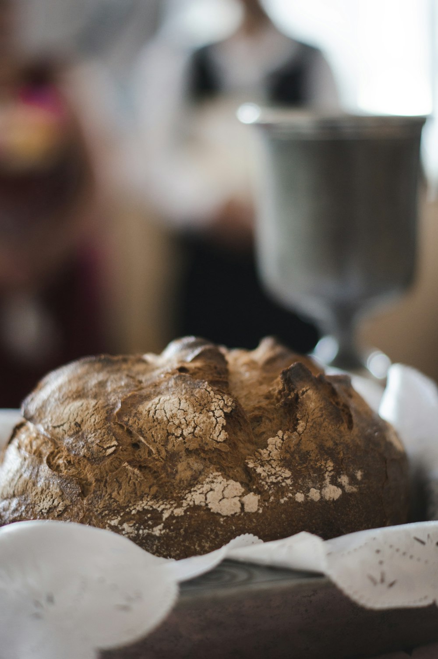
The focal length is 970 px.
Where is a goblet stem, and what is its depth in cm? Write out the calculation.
Pixel: (340, 342)
Edge pixels: (338, 307), (342, 370)
Apparent span = √((342 − 338)² + (370 − 307)²) = 63 px
Real span ≈ 3.7 cm
Depth = focal length × real span ÷ apparent span = 970 × 3.7 ÷ 63 = 57.0 cm
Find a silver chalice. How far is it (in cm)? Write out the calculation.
Pixel: (335, 216)
Edge pixels: (331, 118), (345, 369)
Apparent span = √((345 − 331)² + (369 − 118)²) = 251 px
Real span ≈ 14.4 cm
Depth = focal length × real span ÷ apparent span = 970 × 14.4 ÷ 251 = 55.6 cm
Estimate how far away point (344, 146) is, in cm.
54.2
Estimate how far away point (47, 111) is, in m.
0.862
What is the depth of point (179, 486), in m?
0.409
